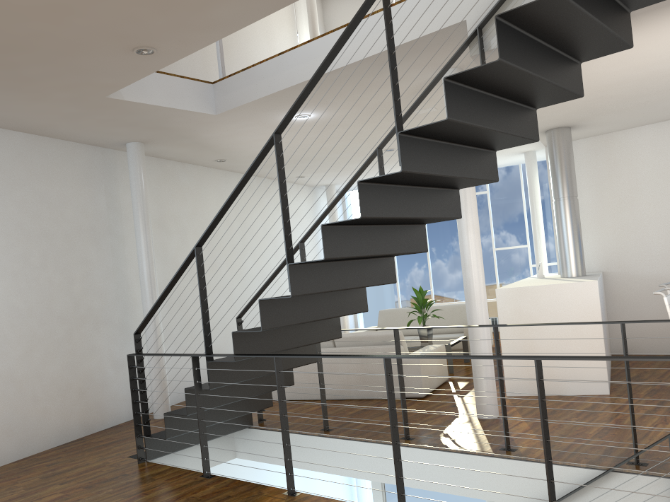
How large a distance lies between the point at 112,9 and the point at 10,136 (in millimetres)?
2285

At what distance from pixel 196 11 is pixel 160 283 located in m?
3.48

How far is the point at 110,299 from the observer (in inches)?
214

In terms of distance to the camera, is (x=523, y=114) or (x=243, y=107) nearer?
(x=523, y=114)

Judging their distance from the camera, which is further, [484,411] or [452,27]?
[484,411]

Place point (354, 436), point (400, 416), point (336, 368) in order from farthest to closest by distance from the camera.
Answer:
point (336, 368) > point (400, 416) > point (354, 436)

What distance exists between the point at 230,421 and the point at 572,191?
3.56 metres

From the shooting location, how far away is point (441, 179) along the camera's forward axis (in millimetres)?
3072

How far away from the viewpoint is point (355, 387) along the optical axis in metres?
5.32

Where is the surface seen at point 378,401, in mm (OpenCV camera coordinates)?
(363, 1249, 5143)

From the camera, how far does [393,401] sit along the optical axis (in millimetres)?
2720

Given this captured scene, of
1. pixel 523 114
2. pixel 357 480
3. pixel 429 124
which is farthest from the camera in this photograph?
pixel 357 480

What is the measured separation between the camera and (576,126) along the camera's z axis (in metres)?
5.68

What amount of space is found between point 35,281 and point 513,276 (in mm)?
6570

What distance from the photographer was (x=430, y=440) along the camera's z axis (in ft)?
12.6

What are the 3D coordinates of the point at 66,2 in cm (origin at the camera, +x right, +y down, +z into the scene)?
(-119, -110, 283)

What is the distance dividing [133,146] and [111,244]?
34.5 inches

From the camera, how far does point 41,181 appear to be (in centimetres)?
494

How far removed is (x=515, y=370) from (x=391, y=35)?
119 inches

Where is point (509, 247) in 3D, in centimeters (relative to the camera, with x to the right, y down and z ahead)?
(255, -6, 915)

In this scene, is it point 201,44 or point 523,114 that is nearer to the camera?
point 523,114

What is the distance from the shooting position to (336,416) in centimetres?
479

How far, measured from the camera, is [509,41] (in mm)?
2455
